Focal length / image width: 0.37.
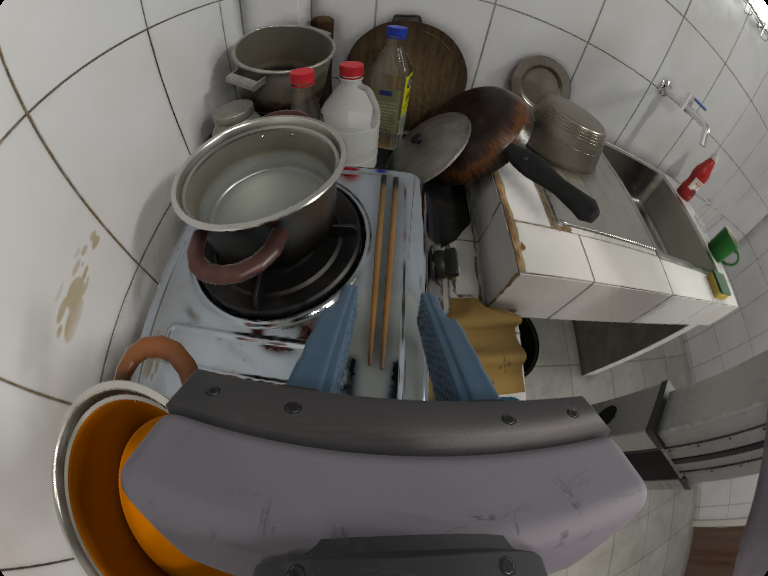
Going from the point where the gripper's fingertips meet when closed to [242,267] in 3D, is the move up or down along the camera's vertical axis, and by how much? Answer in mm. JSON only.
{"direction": "up", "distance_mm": 27}

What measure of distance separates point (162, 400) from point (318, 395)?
138 mm

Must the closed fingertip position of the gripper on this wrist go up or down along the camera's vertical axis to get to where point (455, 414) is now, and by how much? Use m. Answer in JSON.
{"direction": "down", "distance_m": 0.022}

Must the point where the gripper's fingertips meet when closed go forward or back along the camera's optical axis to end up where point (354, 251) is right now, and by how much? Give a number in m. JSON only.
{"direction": "forward", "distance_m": 0.119}

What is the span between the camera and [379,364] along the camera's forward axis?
274mm

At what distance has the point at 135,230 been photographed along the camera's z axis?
27.1cm

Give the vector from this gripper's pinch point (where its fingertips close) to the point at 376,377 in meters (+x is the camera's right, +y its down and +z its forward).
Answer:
(-0.010, 0.074, 0.059)

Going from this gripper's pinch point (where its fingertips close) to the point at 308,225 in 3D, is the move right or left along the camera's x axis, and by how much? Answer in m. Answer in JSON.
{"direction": "left", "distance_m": 0.072}

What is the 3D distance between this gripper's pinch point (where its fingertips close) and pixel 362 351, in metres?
0.09

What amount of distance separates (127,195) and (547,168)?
565 mm

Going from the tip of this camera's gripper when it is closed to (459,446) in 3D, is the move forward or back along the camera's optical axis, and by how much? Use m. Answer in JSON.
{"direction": "back", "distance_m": 0.148}

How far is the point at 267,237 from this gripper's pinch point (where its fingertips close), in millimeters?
120

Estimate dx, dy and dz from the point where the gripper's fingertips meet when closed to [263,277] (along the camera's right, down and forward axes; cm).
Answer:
(-13.4, -2.3, 8.5)

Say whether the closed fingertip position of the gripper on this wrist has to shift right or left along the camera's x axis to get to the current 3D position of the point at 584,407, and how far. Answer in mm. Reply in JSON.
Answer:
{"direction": "right", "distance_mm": 62}

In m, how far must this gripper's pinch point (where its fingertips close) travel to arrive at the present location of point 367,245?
0.14

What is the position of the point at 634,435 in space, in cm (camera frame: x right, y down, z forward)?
(41.2, 24.3, 29.9)

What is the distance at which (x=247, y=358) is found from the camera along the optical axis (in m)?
0.26

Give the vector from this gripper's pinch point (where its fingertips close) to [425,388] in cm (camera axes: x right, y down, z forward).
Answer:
(3.7, 8.6, 5.9)

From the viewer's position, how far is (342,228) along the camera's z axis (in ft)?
1.07

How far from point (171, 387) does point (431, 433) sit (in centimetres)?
30.1
